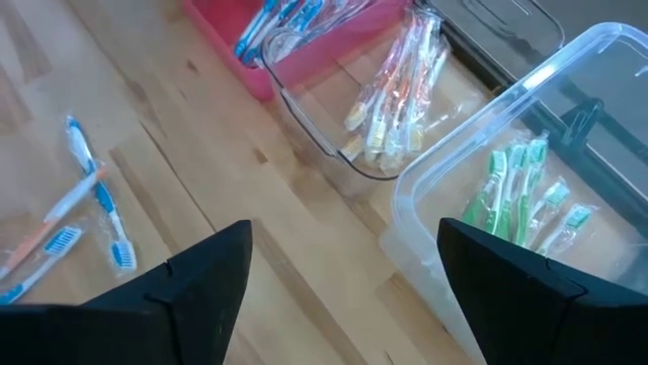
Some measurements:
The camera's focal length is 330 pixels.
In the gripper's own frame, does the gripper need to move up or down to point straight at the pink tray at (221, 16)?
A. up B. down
A.

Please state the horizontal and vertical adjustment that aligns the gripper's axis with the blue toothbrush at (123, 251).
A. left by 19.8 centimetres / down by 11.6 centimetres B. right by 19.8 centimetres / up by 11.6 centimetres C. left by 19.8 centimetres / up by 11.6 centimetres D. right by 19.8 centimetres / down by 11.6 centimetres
A.

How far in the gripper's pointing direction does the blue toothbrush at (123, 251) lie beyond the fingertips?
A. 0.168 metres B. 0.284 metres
A.

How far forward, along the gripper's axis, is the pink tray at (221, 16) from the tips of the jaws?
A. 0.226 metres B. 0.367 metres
B.

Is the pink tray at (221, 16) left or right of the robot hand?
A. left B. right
A.

